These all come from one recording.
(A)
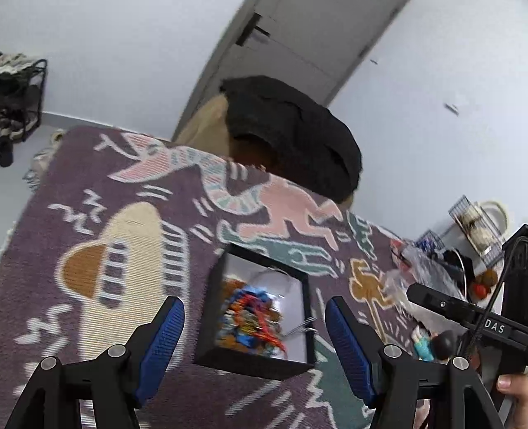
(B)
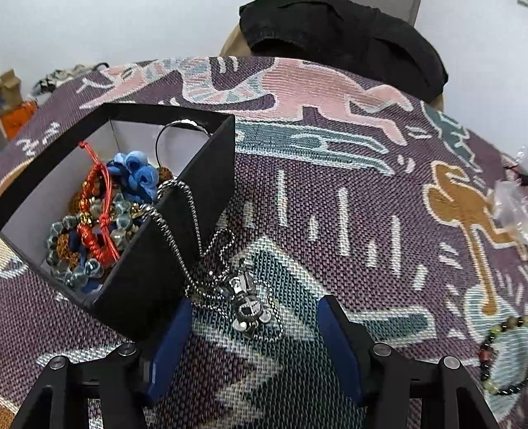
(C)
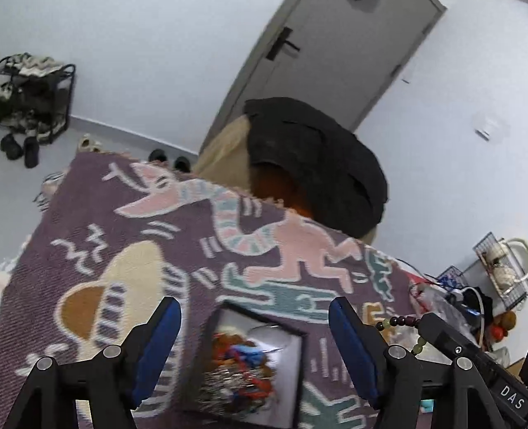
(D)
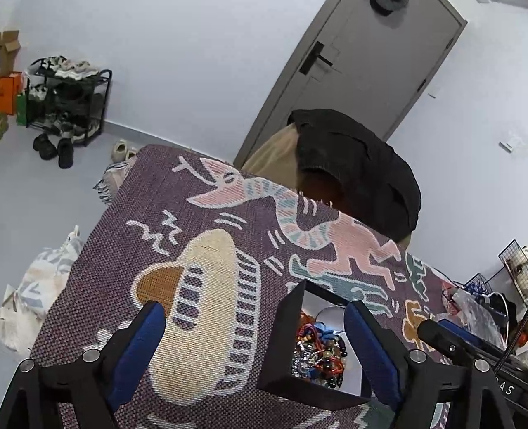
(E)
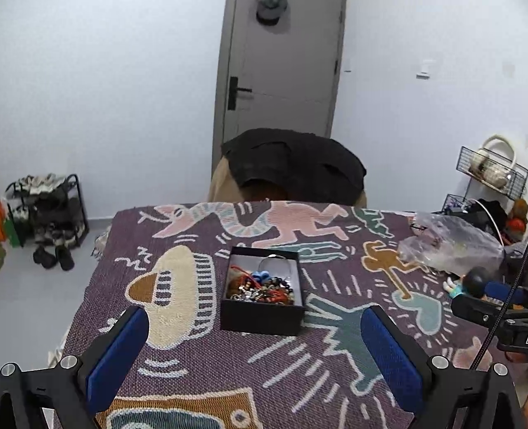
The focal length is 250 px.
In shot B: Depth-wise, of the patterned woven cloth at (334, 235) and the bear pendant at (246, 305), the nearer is the bear pendant.
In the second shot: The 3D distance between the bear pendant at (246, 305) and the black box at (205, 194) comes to two inches.
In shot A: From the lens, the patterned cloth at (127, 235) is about ten inches away.
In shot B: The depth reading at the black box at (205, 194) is five inches.
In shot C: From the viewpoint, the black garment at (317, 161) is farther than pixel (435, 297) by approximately six inches.
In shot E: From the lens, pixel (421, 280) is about eighteen inches away.
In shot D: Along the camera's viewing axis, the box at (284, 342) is nine inches out.
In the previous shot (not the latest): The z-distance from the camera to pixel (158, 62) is fifty inches.
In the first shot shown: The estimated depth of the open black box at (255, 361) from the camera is seven inches.
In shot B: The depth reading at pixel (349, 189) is eight inches.
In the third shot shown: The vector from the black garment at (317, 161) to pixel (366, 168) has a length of six inches.
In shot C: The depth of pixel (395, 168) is fifty inches.
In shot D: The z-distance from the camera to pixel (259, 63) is fifty-three inches.
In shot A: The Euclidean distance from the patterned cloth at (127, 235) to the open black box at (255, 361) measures eight inches.
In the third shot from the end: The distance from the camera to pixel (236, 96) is fifty-seven inches.
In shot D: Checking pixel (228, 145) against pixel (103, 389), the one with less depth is pixel (103, 389).
